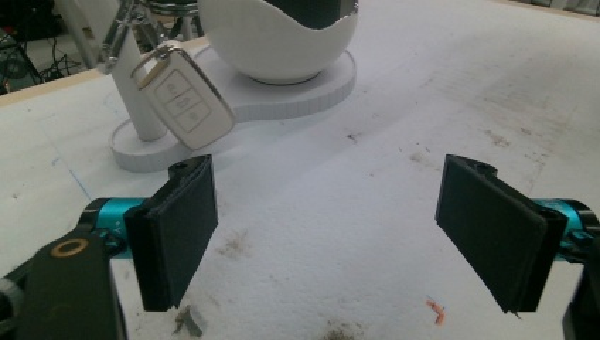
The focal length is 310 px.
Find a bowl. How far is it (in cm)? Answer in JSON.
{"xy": [280, 38], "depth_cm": 22.5}
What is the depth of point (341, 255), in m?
0.167
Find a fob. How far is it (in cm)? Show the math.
Position in the image: (193, 109)
Opposite edges: (158, 117), (207, 78)
Span in the image = √((207 − 158)² + (117 − 78)²) = 63 px
Real span ≈ 3.9 cm
Depth = focal length × real span ÷ span in the image = 310 × 3.9 ÷ 63 = 19.2 cm
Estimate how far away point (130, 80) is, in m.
0.192
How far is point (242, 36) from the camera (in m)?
0.227
